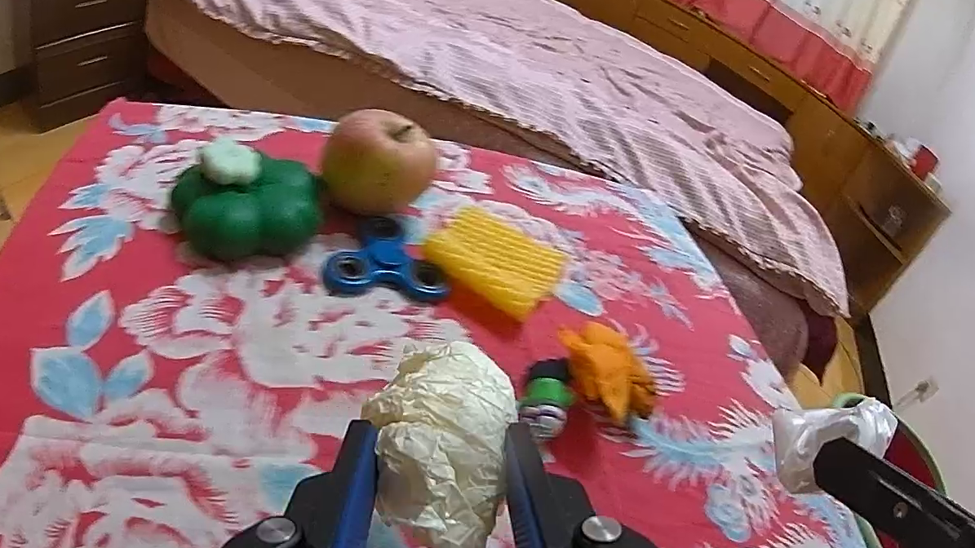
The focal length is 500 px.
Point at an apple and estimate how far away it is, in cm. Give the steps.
Pixel: (378, 158)
Edge pixels: (328, 139), (427, 189)
Span in the image = √((427 − 328)² + (189 − 139)²) = 111 px
True span ≈ 6.8 cm
Depth = focal length × true span ÷ span in the image = 500 × 6.8 ÷ 111 = 30.6 cm
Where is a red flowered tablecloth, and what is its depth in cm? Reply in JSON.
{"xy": [143, 403], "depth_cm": 18.5}
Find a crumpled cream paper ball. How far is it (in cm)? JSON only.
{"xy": [444, 444], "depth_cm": 10.7}
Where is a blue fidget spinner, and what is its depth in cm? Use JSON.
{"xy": [383, 266], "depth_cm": 28.0}
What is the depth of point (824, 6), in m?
1.986
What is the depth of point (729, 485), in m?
0.250
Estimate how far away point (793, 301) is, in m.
0.683
